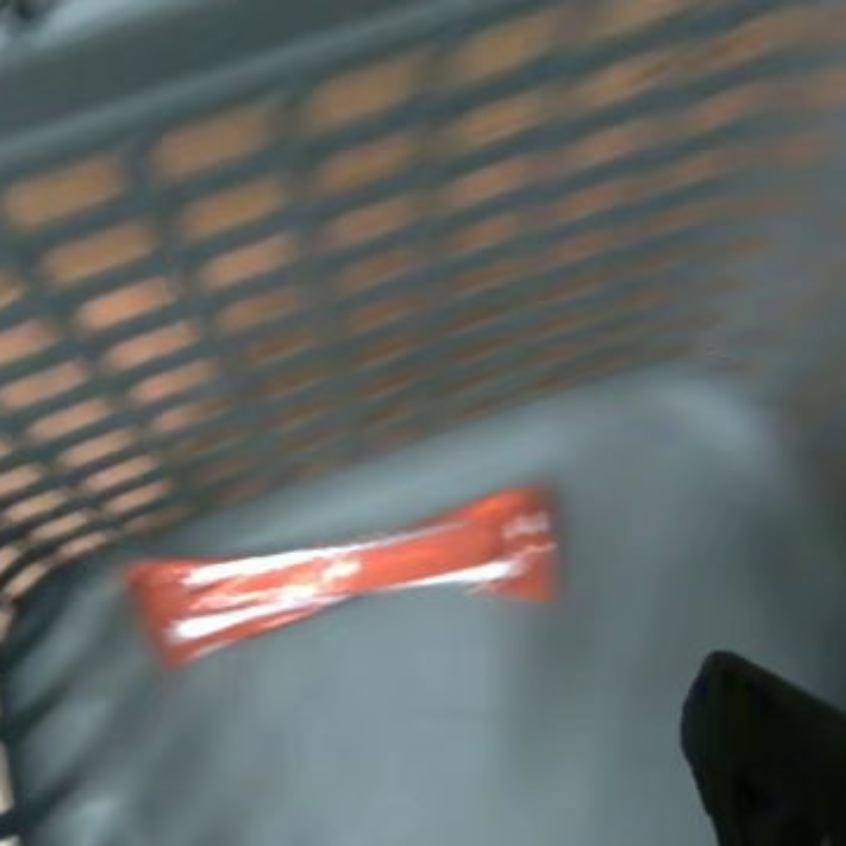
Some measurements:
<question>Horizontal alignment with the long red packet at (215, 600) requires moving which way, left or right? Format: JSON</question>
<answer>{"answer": "left"}</answer>
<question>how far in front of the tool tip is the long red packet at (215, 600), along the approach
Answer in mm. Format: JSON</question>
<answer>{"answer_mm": 194}</answer>
